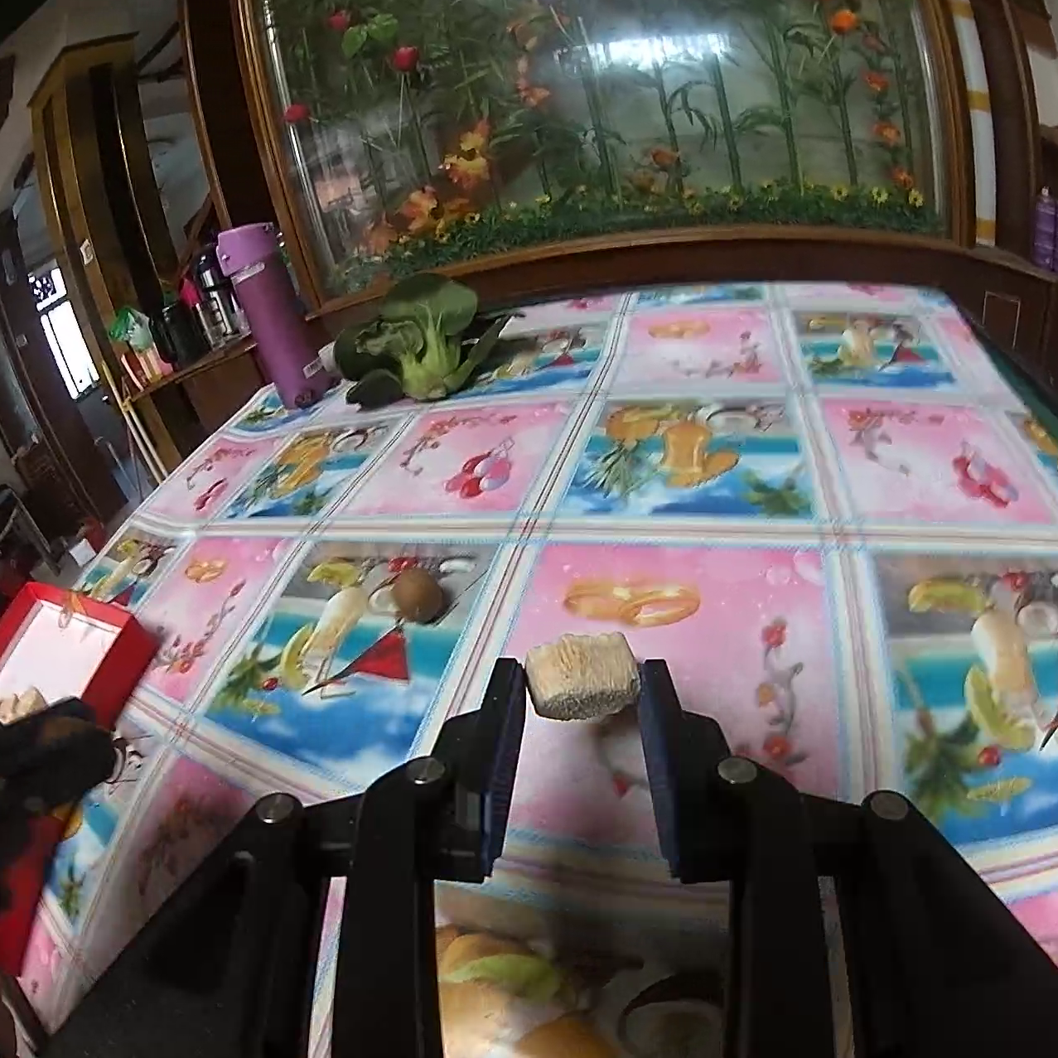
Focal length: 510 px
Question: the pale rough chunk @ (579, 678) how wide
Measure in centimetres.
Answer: 2.6 centimetres.

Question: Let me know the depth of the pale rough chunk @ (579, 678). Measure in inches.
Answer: 4.5 inches.

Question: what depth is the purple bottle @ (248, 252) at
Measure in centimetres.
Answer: 37.2 centimetres.

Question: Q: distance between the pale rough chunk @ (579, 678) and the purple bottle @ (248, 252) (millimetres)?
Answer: 532 millimetres.

